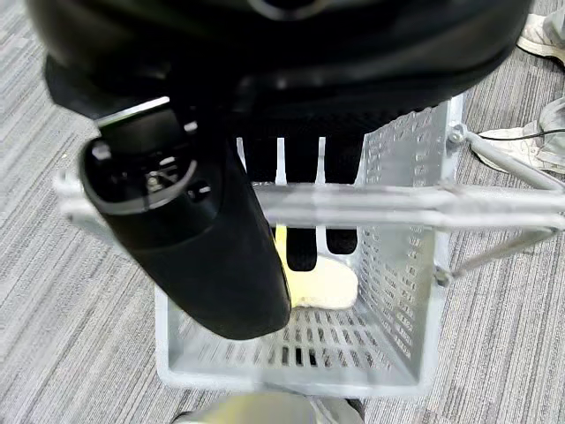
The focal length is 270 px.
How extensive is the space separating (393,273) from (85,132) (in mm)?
908

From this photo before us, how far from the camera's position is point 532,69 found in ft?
2.607

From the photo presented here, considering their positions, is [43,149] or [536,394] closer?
[536,394]

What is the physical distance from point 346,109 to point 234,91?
27 millimetres

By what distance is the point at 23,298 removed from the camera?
0.639m

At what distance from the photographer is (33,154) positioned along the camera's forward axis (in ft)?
2.494

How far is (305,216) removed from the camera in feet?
0.367

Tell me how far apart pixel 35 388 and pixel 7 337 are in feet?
0.469

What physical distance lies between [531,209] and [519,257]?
0.694 meters

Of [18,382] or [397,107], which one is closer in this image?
[397,107]

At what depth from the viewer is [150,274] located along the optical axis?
68mm

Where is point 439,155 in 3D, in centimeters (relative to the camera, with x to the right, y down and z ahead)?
(14.1, -5.8, 24.0)

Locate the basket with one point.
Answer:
(396, 291)

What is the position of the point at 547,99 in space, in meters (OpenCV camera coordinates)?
(0.773, -0.354, 0.762)

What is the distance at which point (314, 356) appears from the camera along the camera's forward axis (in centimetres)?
29.1

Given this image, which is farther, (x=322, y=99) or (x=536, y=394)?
(x=536, y=394)

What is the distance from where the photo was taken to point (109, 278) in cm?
64.9

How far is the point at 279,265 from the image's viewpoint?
8.8 cm
